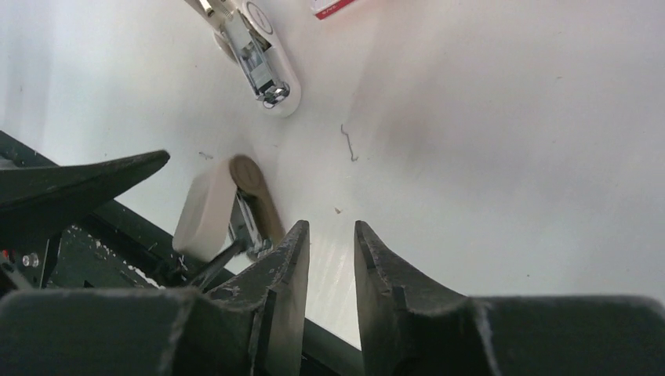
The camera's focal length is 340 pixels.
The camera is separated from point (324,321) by 19.7 centimetres.
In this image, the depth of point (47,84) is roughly 30.8 centimetres.
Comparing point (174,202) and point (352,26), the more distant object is point (174,202).
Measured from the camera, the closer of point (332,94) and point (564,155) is point (564,155).
